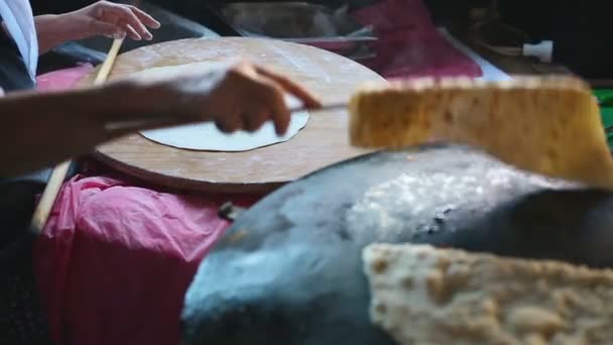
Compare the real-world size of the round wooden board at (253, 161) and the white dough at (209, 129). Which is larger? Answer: It'd be the round wooden board.
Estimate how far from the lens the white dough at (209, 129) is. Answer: Somewhere near 2.54 m.
